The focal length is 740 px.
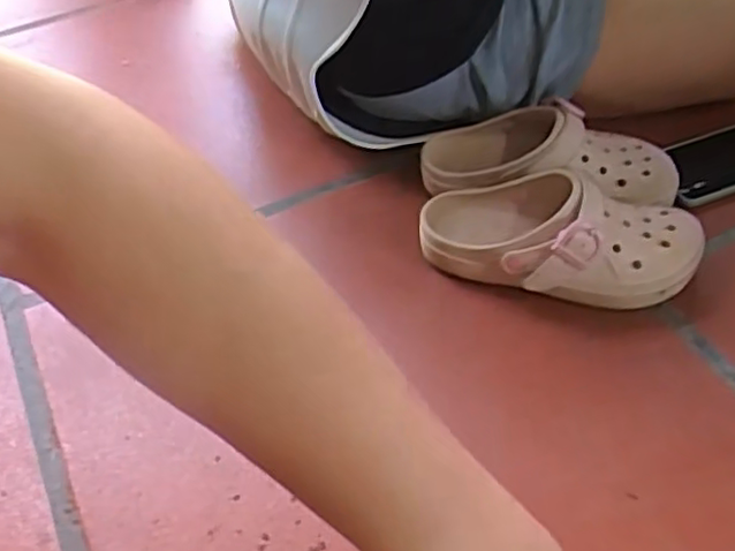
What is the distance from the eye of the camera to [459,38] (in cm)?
79.7

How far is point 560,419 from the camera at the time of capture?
60.0 cm

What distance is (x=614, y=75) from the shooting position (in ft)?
2.559

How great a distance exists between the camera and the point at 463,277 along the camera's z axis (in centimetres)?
67.6

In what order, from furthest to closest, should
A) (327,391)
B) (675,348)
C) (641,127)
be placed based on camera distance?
(641,127), (675,348), (327,391)

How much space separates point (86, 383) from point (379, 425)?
1.554 ft

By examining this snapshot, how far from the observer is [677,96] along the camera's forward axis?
811 millimetres

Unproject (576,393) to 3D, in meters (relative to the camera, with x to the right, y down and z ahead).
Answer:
(0.172, 0.097, 0.612)

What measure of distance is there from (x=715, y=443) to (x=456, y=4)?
0.482m

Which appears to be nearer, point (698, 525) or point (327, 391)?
point (327, 391)

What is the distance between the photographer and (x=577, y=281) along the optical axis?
25.16 inches

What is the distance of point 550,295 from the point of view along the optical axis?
658 mm

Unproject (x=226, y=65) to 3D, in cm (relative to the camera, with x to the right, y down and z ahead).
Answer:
(-18.4, -27.4, 96.6)

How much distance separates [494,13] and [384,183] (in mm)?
213

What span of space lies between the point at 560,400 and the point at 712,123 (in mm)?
425

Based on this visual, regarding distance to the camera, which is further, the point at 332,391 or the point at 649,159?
the point at 649,159

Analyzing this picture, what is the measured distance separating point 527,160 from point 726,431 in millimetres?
290

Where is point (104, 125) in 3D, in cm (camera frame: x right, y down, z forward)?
(-7.5, -4.3, 21.2)

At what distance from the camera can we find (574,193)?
62.7 cm

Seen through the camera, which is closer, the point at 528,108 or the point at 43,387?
the point at 43,387

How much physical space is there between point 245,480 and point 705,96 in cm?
63.7

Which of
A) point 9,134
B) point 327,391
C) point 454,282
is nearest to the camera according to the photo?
point 9,134

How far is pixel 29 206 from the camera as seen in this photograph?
0.205 meters
